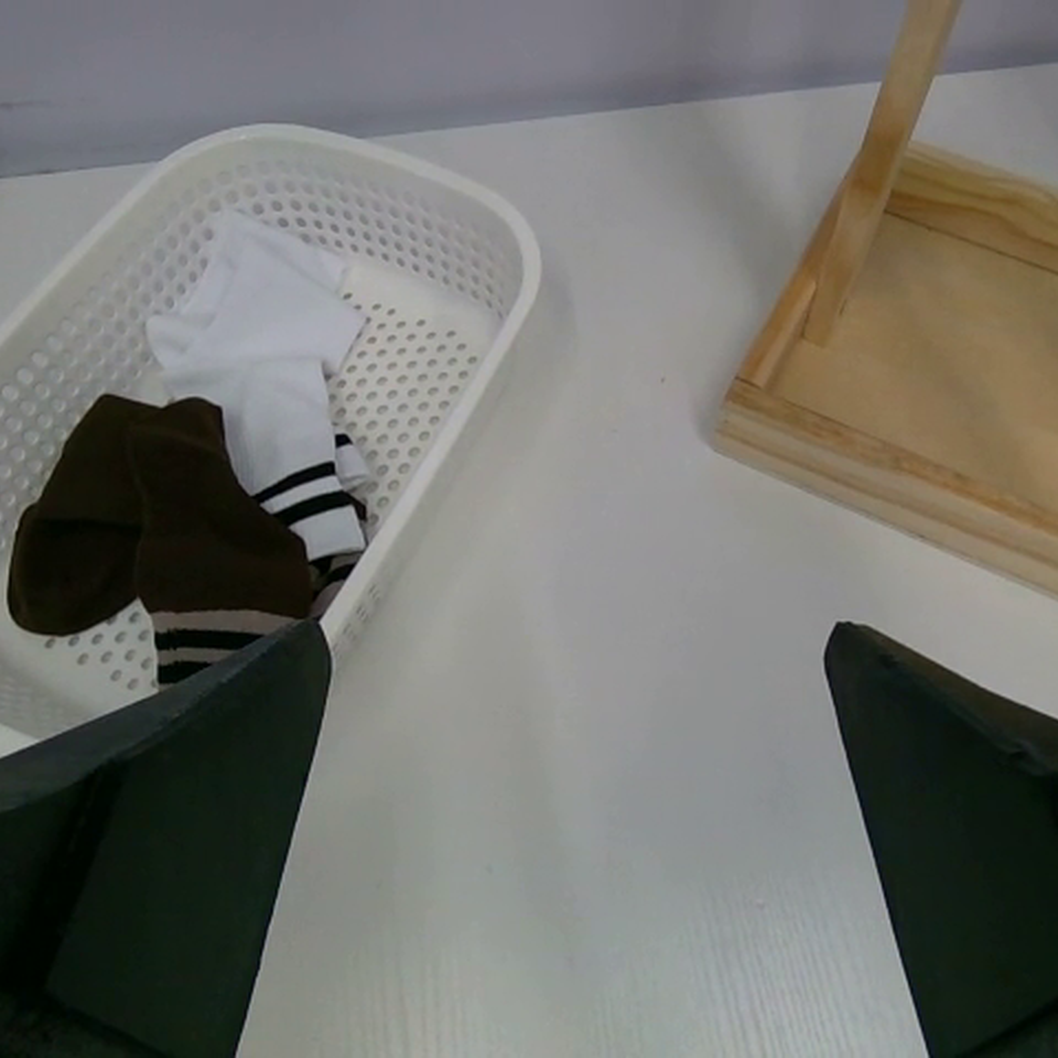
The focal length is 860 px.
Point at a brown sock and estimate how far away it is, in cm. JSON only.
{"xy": [221, 567], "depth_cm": 40.6}
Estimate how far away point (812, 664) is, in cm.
44.2
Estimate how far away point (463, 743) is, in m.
0.42
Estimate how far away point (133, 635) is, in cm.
44.2
